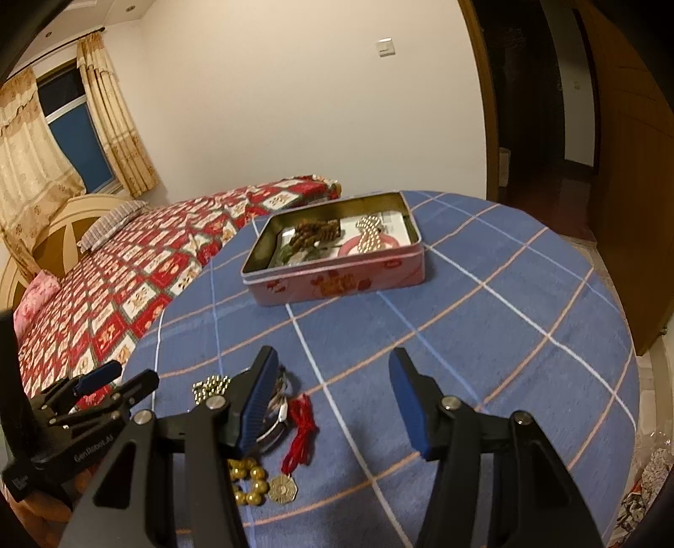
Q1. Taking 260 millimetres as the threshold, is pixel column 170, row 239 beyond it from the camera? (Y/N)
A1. Y.

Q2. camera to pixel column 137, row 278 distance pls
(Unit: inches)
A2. 18.5 inches.

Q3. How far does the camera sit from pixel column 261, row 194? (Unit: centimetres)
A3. 63.5 centimetres.

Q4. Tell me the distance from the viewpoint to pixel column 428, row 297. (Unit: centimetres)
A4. 24.1 centimetres.

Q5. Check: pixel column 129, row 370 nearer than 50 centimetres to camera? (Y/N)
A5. Y.

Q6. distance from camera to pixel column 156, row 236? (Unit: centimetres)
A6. 74.8 centimetres.

